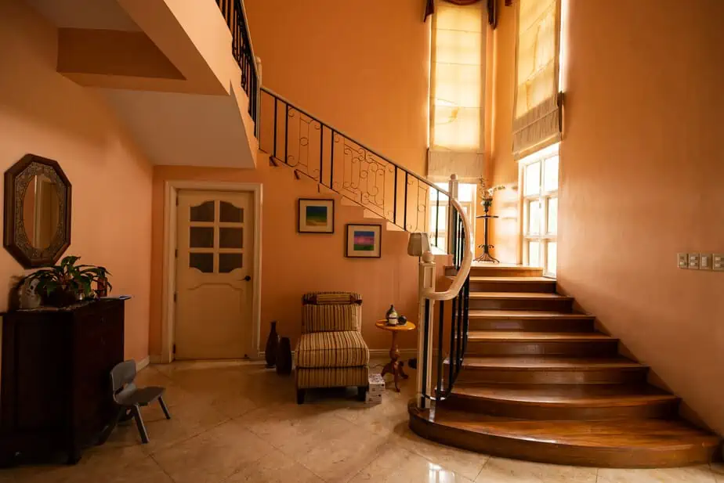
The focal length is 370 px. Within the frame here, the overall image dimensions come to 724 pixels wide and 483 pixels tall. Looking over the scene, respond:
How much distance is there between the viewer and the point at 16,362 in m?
2.21

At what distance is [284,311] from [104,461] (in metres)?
2.23

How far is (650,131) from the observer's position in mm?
3080

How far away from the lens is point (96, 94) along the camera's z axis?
309 centimetres

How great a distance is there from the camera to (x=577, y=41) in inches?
157

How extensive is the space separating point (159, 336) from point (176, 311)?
1.05 ft

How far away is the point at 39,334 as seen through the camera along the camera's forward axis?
2.25 meters

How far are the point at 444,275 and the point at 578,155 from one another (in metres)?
1.93

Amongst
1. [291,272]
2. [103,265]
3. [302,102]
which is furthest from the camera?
[302,102]

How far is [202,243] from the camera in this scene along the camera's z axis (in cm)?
430

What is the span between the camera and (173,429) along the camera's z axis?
109 inches

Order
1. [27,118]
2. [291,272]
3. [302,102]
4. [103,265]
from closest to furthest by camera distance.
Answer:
[27,118] < [103,265] < [291,272] < [302,102]

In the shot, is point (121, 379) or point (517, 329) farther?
point (517, 329)

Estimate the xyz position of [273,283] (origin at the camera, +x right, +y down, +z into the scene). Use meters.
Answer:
(-1.05, 0.50, 4.35)

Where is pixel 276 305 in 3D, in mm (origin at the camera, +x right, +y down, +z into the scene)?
(-1023, 766, 4359)

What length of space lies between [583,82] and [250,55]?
138 inches

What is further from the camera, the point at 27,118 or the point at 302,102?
the point at 302,102

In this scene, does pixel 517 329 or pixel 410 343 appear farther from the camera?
pixel 410 343

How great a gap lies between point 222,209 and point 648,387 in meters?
4.51

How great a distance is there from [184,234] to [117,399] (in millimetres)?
2076

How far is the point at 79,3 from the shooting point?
243 centimetres

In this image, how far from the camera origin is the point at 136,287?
385cm

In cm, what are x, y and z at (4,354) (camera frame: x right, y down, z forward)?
(-213, 67, 218)
